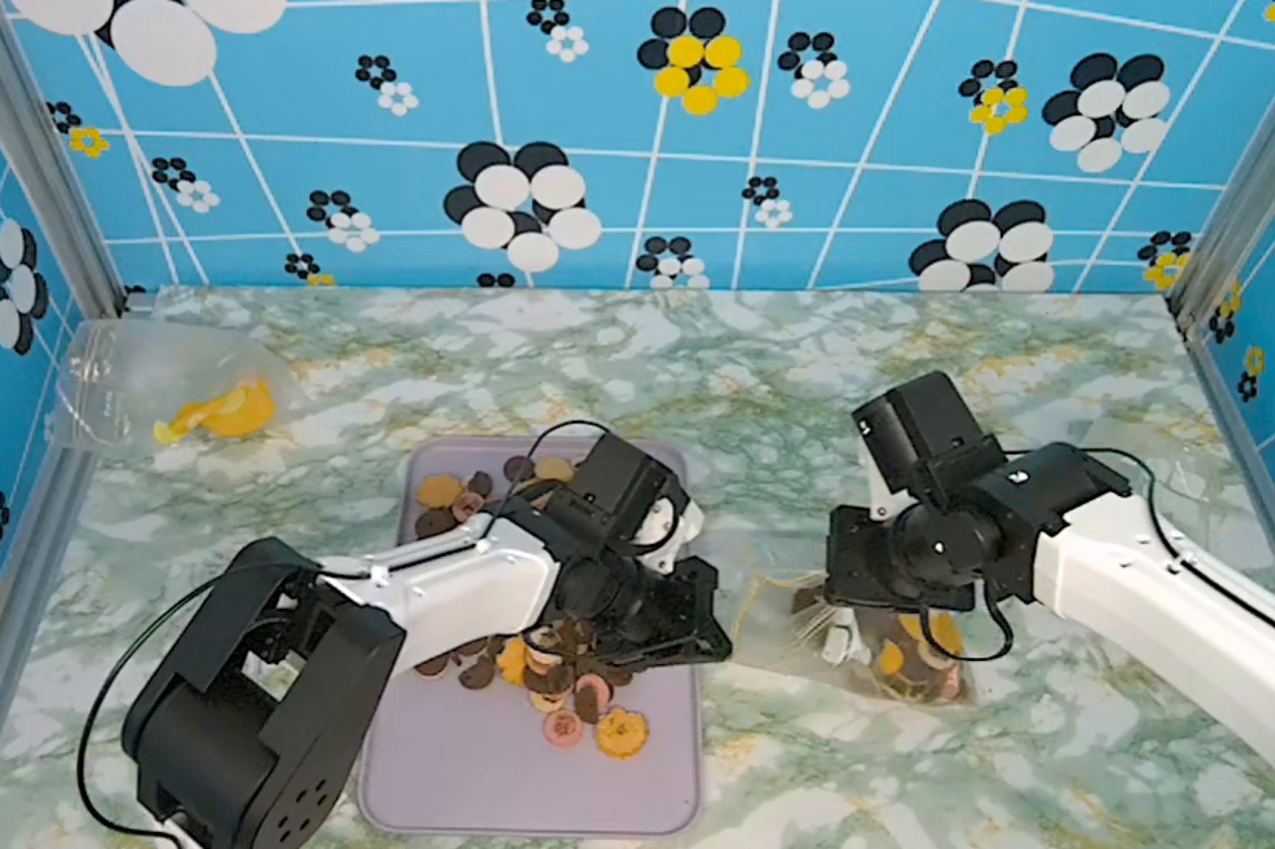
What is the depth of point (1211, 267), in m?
1.196
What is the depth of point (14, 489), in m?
1.103
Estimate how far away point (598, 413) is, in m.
1.133
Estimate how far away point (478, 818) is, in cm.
86.6
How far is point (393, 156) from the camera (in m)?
1.127
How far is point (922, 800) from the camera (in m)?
0.894
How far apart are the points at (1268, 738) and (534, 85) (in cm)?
80.1
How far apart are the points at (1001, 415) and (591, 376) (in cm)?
41.2
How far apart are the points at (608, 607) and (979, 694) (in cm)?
35.2
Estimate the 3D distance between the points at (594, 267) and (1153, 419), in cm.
58.9
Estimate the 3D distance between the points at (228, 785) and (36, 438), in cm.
75.0
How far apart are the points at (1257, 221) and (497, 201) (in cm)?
76.6
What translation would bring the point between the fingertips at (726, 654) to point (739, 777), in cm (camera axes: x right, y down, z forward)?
0.8, 9.6, -1.0
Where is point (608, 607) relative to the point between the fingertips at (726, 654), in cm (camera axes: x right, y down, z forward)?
-9.8, -5.6, -10.6
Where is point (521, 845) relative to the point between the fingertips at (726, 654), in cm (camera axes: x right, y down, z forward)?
-16.3, 13.6, -4.6
